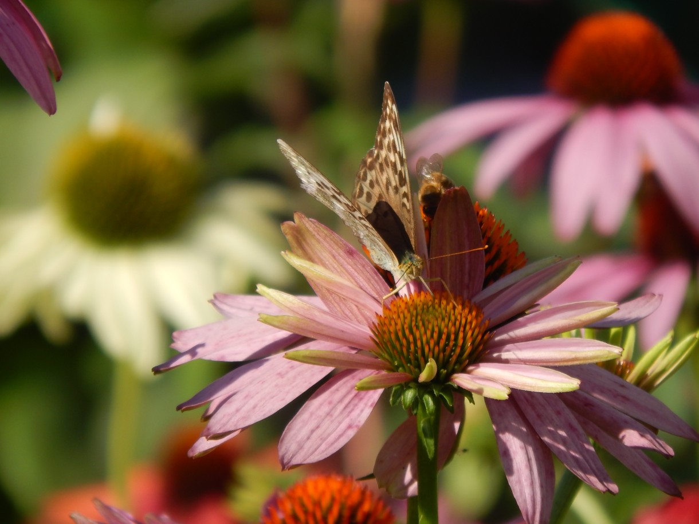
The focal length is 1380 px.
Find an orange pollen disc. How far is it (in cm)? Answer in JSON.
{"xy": [615, 61], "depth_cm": 39.9}
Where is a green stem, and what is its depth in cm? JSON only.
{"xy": [122, 428], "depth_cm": 39.2}
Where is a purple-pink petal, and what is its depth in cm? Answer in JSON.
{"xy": [470, 123], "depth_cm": 39.5}
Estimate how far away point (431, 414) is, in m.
0.21
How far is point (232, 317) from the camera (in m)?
0.24
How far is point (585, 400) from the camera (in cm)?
22.2
